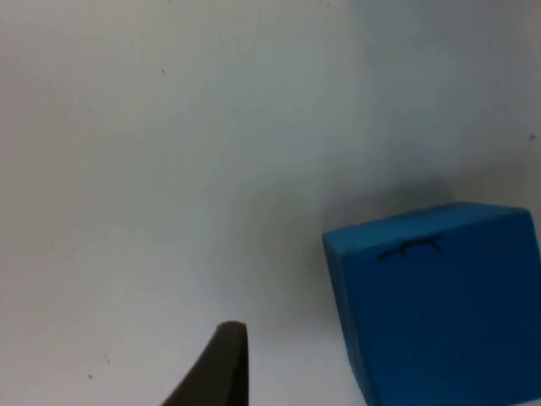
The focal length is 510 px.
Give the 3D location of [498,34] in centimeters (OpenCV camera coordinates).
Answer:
(7.8, -6.3, 17.8)

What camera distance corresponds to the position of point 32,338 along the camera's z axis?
0.18m

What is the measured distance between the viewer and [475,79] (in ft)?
0.59

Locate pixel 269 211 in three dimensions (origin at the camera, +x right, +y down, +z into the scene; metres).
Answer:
(0.000, -0.002, 0.181)

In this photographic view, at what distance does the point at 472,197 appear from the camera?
18.2 centimetres

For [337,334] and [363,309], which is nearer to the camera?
[363,309]

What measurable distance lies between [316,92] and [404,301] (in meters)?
0.08

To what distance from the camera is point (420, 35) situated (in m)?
0.18

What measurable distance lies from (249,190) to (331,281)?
0.04 m

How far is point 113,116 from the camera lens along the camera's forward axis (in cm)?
17.9

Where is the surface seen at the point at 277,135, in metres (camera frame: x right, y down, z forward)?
(0.003, -0.029, 0.180)

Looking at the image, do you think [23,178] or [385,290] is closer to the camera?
[385,290]

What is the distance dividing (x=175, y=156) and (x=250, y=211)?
0.03 meters

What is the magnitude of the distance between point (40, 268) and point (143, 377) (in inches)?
2.07

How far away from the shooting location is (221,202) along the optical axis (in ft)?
0.59

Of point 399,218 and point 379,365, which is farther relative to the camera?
point 399,218

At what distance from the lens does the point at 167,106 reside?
0.18 m

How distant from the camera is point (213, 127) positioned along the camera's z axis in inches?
7.07

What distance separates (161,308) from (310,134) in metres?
0.08

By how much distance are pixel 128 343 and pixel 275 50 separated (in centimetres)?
11.5

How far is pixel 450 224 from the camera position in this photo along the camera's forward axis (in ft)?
0.44
